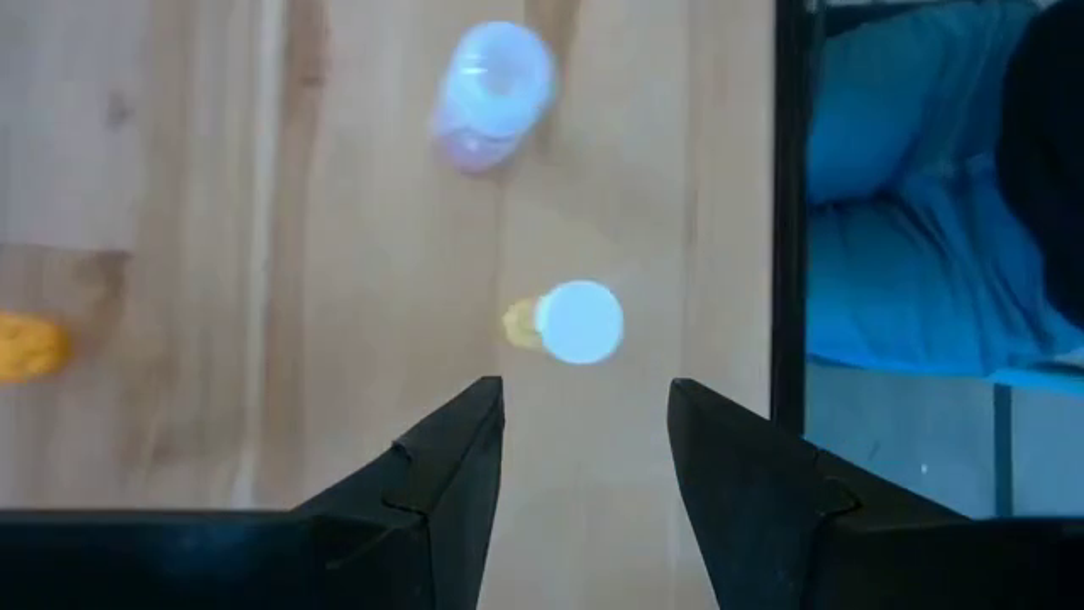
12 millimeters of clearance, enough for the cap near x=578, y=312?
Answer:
no
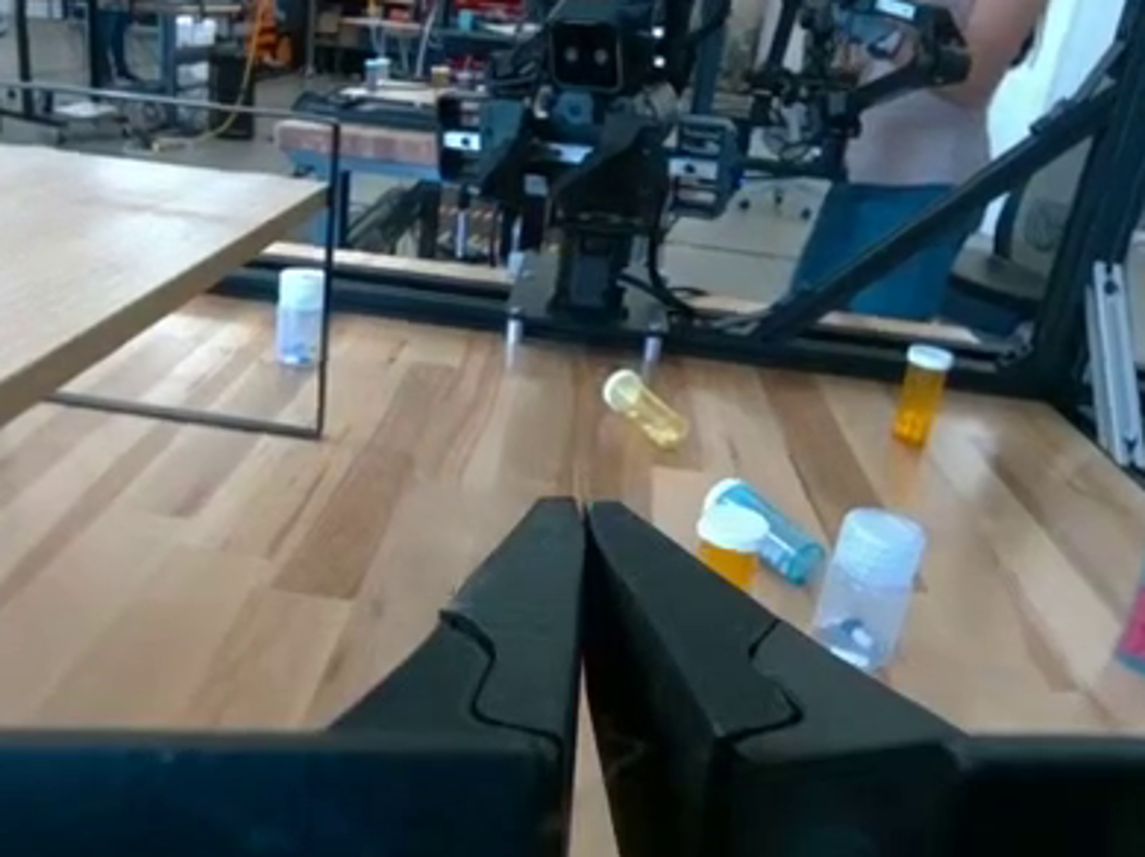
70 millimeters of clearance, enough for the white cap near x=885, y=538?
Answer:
yes
